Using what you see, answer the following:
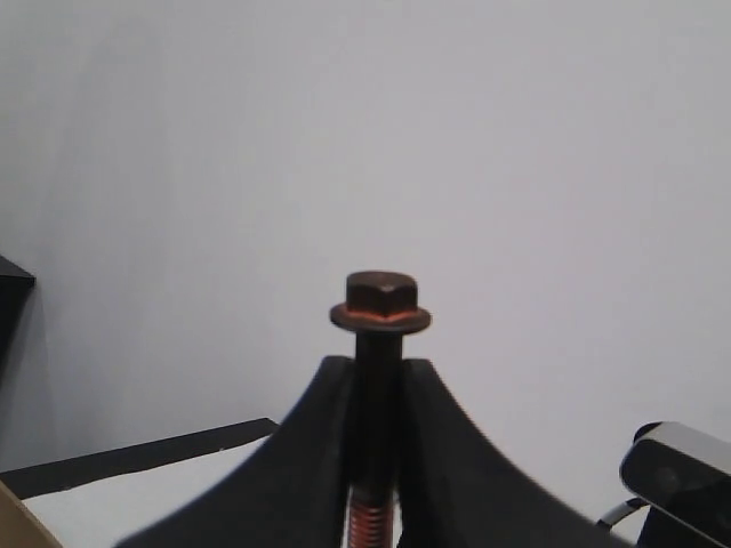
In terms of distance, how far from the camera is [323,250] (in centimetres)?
91.9

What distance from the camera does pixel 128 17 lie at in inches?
47.86

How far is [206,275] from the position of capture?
105.6 cm

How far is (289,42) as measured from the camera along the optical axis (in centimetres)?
96.9

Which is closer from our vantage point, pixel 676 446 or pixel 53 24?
pixel 676 446

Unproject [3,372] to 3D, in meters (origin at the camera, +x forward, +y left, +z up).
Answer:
(1.353, 0.862, -0.293)

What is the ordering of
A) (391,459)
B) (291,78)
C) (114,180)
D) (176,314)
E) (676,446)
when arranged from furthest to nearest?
(114,180)
(176,314)
(291,78)
(676,446)
(391,459)

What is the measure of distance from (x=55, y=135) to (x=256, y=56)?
632mm

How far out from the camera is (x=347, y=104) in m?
0.90

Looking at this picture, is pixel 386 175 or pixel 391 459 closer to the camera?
pixel 391 459

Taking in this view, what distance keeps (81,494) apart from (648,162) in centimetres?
72.4

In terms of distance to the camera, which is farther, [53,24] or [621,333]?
[53,24]

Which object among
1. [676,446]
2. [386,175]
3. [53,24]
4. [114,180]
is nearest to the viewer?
[676,446]

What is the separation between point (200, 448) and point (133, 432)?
41.8 cm

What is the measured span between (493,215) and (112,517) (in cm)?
56.5

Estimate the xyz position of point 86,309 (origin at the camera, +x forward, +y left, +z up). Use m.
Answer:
(1.224, 0.603, -0.130)

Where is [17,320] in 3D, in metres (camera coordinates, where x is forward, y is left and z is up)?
(1.341, 0.821, -0.166)

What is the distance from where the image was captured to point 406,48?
843 mm

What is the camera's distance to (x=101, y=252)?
121.6 cm

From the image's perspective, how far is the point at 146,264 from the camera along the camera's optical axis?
1142 mm

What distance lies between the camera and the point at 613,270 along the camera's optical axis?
26.82 inches

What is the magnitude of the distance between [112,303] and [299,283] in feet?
1.59

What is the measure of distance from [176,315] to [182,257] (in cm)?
11.2
